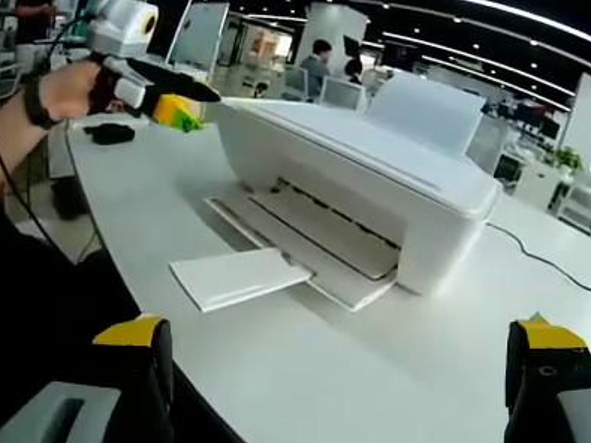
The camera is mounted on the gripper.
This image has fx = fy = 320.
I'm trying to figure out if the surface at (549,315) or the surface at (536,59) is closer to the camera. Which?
The surface at (549,315)

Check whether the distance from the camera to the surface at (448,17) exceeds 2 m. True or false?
True

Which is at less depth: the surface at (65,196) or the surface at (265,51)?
The surface at (65,196)

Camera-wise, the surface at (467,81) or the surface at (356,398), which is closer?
The surface at (356,398)

